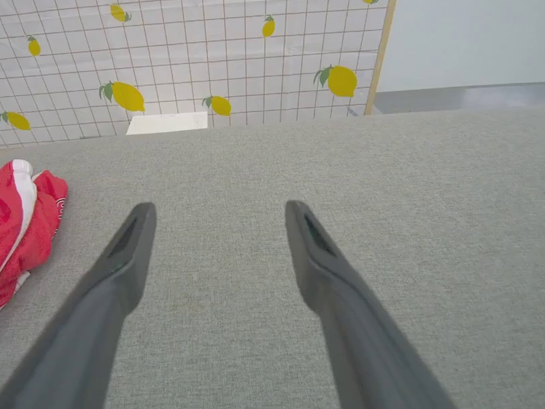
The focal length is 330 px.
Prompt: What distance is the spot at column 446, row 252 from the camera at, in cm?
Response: 27.8 centimeters

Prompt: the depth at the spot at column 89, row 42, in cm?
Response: 72.7 centimeters

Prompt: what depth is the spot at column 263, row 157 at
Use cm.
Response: 36.8 centimeters

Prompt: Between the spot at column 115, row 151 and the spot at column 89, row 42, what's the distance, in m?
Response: 0.549 meters

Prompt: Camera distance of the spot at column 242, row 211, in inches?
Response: 11.8 inches

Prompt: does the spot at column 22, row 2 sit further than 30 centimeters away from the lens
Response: Yep

